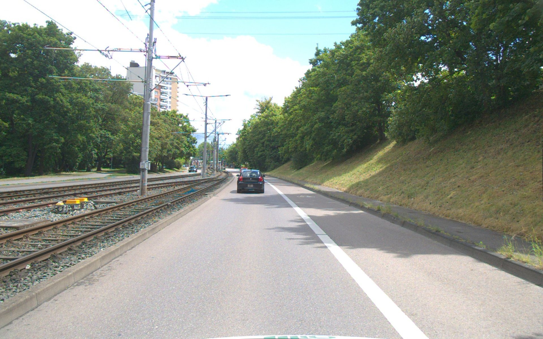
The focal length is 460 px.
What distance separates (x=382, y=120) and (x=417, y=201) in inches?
1089

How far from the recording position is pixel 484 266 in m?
7.36

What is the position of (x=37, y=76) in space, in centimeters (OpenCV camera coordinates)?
(-2778, -1000, 5314)

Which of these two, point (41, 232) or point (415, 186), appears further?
point (415, 186)

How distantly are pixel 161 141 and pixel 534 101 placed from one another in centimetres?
6535

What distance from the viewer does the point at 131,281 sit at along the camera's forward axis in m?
6.17

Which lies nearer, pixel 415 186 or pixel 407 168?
pixel 415 186

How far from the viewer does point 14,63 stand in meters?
51.7

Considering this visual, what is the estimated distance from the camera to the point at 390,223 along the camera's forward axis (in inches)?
515

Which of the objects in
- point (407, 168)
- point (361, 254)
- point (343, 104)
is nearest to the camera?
point (361, 254)

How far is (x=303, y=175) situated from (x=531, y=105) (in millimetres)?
37712

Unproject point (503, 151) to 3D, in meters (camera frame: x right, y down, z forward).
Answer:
(8.41, -0.54, 16.88)

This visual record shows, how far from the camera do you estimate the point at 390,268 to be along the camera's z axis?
7.15 meters

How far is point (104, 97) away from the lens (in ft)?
248

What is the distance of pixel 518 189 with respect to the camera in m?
11.8

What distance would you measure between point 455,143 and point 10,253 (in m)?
21.3

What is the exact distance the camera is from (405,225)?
12281 millimetres

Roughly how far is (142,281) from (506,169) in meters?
12.0

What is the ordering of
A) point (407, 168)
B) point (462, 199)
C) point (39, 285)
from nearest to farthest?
point (39, 285)
point (462, 199)
point (407, 168)

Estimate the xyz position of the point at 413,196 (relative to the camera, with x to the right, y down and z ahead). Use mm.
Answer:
(5269, 1096, 17523)

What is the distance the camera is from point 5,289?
18.2ft

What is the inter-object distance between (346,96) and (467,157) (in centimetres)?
2532

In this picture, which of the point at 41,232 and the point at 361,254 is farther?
the point at 41,232
